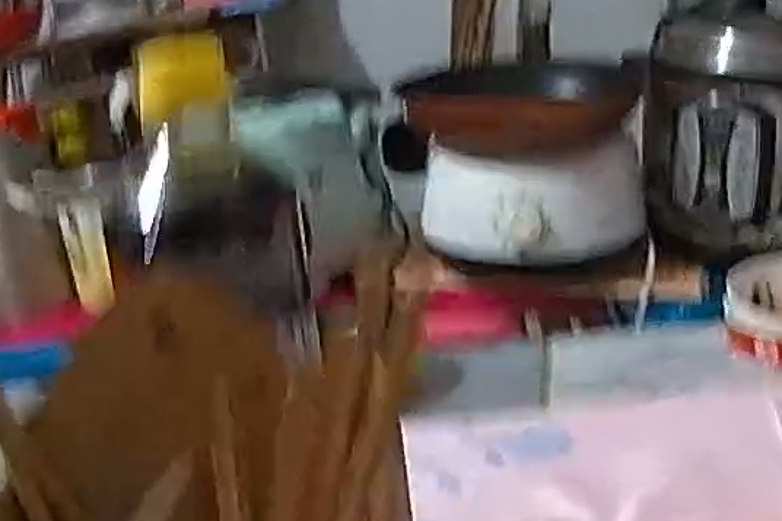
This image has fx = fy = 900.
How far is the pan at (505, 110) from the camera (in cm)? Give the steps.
Actual span ≈ 21.4 cm
Edge pixels: (403, 112), (634, 106)
Span in pixels = √((634 - 403)² + (112 - 106)²) = 231 px
Depth = focal length × actual span / span in pixels = 900 × 21.4 / 231 = 83.4 cm
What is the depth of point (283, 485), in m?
0.20
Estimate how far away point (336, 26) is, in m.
2.23
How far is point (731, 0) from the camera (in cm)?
85.8
